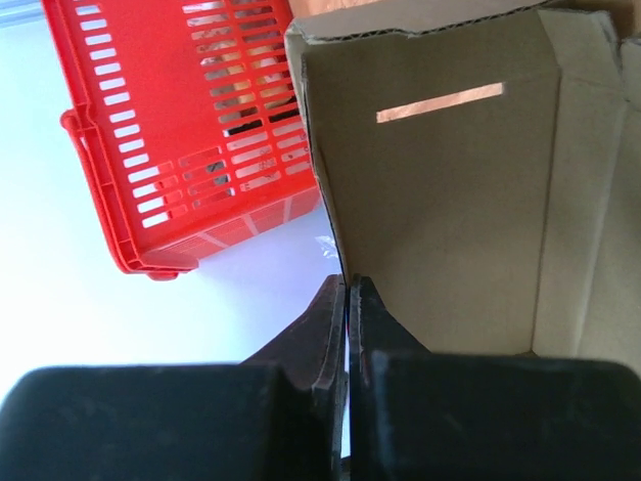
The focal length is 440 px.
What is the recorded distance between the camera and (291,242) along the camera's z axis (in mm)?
746

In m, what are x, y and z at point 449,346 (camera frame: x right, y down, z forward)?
(0.054, 0.044, 0.180)

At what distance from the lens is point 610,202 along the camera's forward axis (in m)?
0.13

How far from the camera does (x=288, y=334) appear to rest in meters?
0.10

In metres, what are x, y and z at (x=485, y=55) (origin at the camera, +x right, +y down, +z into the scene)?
(0.048, -0.054, 0.124)

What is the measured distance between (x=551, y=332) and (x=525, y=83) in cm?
10.6

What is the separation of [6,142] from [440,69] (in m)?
0.81

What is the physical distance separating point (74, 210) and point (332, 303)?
72.7 cm

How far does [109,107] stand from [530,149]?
409mm

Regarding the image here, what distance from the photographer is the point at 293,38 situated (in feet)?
0.37

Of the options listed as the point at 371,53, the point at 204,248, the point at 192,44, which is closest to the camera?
the point at 371,53

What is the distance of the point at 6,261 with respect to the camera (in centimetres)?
70.9

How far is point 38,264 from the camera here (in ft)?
2.34

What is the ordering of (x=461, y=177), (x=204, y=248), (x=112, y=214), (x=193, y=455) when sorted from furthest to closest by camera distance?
(x=204, y=248), (x=112, y=214), (x=461, y=177), (x=193, y=455)

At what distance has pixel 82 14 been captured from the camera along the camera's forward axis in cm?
44.2

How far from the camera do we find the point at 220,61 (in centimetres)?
46.3

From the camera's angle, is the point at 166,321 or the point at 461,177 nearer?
the point at 461,177

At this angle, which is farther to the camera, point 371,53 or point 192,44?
point 192,44

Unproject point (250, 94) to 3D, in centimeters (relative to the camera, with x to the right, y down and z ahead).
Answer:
(-7.2, -15.4, 46.6)

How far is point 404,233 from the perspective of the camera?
14.8 cm

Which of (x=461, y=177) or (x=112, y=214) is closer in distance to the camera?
(x=461, y=177)

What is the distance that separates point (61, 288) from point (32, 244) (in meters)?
0.08

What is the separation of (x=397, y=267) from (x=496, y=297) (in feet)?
0.16
